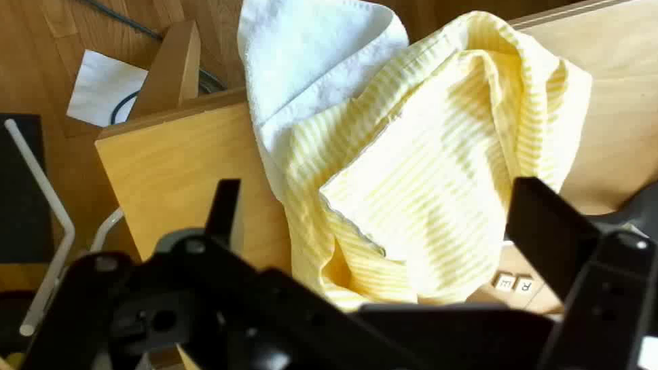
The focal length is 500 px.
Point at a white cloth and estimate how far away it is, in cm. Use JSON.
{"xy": [111, 78], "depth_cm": 111.3}
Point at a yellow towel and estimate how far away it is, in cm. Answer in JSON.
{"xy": [461, 122], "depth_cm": 42.6}
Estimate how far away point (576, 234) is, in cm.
12.6
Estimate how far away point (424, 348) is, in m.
0.086
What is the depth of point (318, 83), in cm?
41.1
